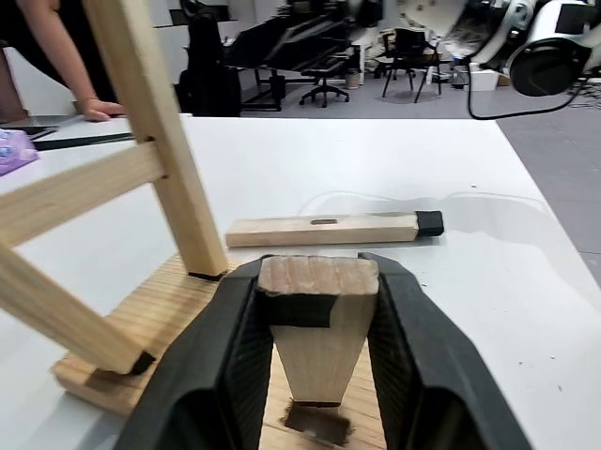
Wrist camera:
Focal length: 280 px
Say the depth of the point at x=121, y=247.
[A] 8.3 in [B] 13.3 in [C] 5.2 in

B

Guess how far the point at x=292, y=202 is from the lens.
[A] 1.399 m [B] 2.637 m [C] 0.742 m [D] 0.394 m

D

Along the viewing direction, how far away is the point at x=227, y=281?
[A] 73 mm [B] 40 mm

A

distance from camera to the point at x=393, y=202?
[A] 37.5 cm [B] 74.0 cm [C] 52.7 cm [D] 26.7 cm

A

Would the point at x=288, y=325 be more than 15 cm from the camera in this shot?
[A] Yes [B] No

B

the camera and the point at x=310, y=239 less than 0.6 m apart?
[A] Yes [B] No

A

